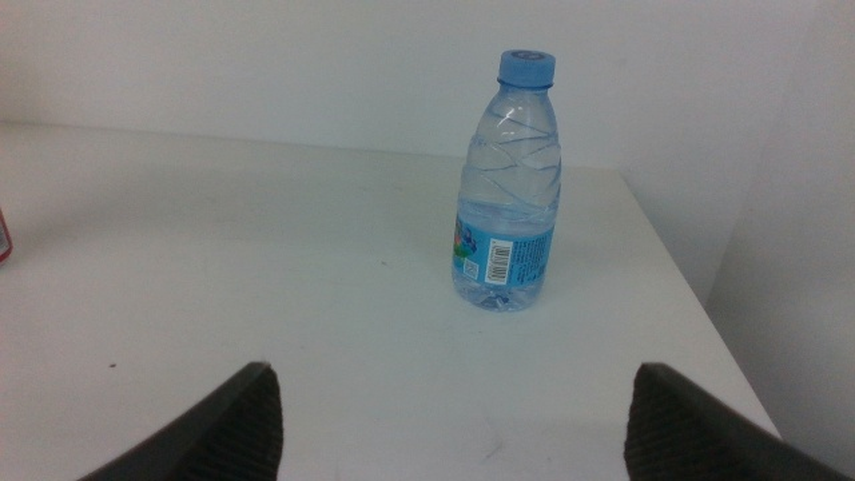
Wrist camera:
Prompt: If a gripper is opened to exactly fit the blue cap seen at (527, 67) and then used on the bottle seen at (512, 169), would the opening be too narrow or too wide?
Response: too narrow

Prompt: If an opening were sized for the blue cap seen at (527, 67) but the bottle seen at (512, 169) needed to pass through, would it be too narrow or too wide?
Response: too narrow

